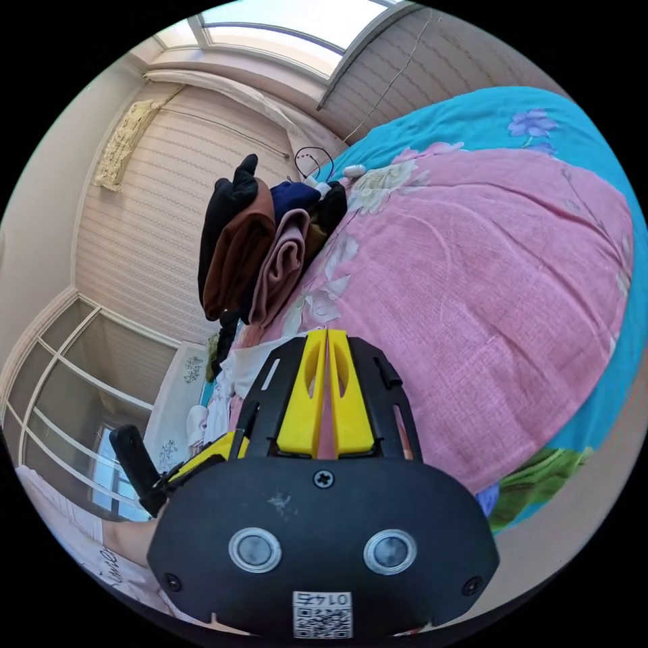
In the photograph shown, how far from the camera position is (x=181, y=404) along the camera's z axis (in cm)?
177.9

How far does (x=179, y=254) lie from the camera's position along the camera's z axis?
5.981 feet

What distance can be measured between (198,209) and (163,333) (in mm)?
1952

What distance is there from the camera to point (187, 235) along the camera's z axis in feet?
5.68

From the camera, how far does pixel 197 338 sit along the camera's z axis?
2.58 metres

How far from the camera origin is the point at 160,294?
2.02 meters

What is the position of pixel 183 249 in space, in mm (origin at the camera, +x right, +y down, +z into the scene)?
(-1703, -1011, 1810)

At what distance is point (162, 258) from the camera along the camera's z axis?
1772 millimetres

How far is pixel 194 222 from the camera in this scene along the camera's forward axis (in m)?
1.67

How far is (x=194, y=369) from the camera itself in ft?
7.34

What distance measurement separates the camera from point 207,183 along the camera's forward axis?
145.2 cm

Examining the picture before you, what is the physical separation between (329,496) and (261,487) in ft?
0.06

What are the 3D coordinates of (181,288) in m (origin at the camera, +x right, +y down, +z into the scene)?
(-1.898, -0.585, 2.083)

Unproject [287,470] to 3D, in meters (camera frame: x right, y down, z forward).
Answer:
(-0.010, 0.041, 0.047)

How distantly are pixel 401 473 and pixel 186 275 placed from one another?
276.8 cm
